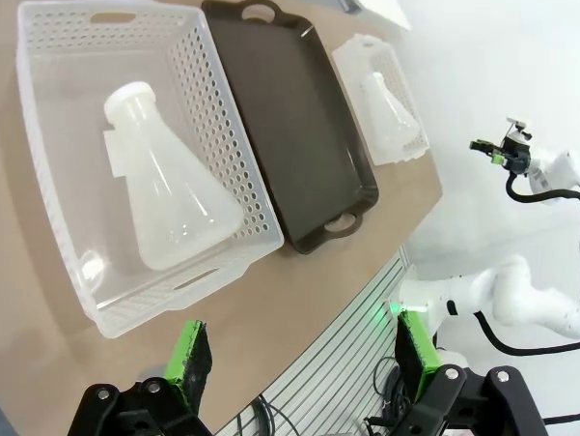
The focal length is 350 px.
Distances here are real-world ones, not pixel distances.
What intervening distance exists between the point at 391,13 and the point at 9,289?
57.11 inches

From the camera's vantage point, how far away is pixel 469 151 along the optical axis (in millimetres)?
1424

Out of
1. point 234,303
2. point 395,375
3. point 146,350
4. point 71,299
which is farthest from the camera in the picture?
point 395,375

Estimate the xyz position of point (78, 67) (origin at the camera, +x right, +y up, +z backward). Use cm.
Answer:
(-22.2, 15.9, -29.7)

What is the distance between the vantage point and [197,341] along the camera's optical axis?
12.5 centimetres

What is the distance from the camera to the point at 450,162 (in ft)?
4.928

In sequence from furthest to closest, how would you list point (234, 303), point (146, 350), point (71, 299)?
point (234, 303) > point (146, 350) > point (71, 299)

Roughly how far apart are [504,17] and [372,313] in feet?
4.300

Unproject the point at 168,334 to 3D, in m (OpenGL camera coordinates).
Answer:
(-0.124, -0.118, -0.328)

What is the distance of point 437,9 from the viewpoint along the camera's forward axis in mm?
1269

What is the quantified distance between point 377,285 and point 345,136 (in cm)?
45.6

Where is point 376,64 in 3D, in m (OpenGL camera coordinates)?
(0.223, 0.395, -0.823)

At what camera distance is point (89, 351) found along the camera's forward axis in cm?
26.4

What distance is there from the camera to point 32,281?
0.784ft

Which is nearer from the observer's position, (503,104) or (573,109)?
(573,109)

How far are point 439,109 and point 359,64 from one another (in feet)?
3.165

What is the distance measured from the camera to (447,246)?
1652mm

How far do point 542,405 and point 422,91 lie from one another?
68.42 inches

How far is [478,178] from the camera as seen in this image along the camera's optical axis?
1438mm

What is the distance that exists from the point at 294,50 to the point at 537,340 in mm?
1632

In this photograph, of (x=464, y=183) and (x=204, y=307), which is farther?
(x=464, y=183)

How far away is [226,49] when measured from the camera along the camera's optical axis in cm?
46.2
